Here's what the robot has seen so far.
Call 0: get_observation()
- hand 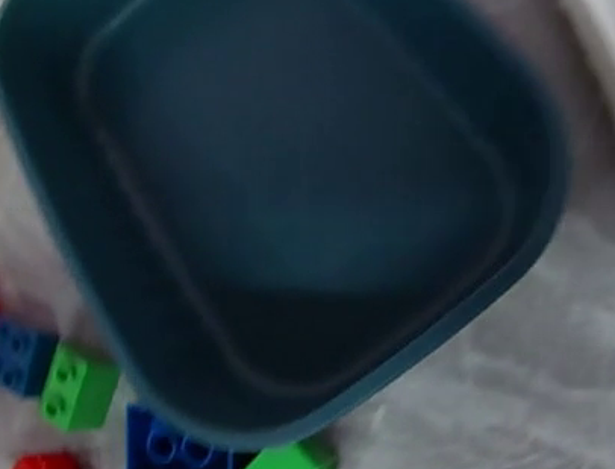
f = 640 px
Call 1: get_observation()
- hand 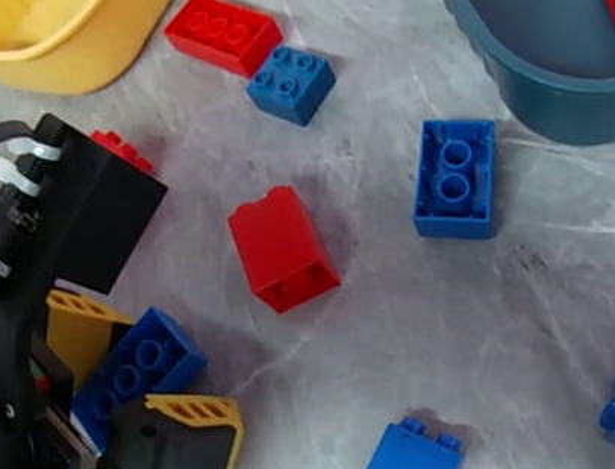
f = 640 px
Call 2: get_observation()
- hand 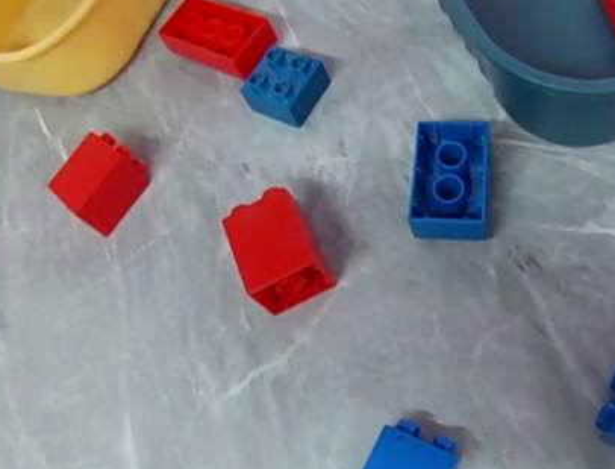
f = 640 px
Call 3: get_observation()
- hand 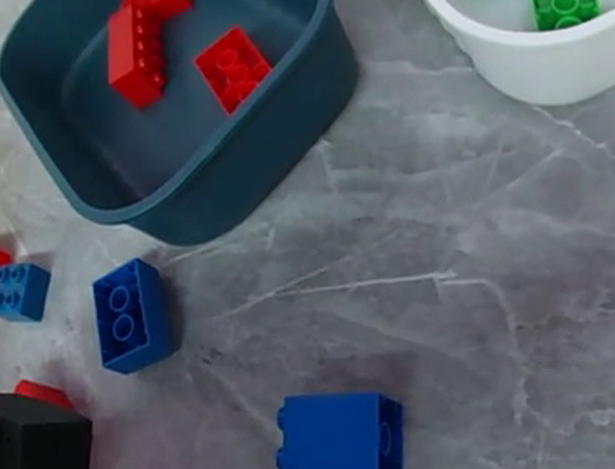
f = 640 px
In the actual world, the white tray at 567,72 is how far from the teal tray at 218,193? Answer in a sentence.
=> I get 158 mm.
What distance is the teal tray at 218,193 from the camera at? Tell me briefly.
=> Roughly 286 mm from the viewpoint.
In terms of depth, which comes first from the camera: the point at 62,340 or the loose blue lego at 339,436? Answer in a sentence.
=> It looks like the loose blue lego at 339,436 is nearer.
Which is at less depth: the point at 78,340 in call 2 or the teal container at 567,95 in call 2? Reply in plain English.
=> The teal container at 567,95 in call 2, by the look of it.
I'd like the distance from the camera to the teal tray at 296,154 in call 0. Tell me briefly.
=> Close to 270 mm.
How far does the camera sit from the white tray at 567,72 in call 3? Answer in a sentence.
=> The camera is 234 mm from the white tray at 567,72 in call 3.
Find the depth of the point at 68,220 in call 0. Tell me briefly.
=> Roughly 227 mm from the viewpoint.
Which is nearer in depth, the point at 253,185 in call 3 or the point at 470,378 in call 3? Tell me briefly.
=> Looks like the point at 470,378 in call 3.
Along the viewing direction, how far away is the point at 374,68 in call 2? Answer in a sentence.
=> It's roughly 322 mm from the lens.
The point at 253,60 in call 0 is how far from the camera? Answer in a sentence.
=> I'd estimate 286 mm.
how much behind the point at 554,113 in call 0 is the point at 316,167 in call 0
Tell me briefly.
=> Roughly 85 mm farther from the camera.
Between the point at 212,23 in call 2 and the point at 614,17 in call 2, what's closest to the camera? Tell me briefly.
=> Going with the point at 614,17 in call 2.
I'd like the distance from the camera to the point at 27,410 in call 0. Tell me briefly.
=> Roughly 285 mm from the viewpoint.
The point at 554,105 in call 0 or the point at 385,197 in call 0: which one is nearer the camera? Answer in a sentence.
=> Pretty sure it's the point at 554,105 in call 0.
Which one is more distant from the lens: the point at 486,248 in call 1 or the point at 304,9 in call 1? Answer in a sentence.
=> The point at 304,9 in call 1 is farther.
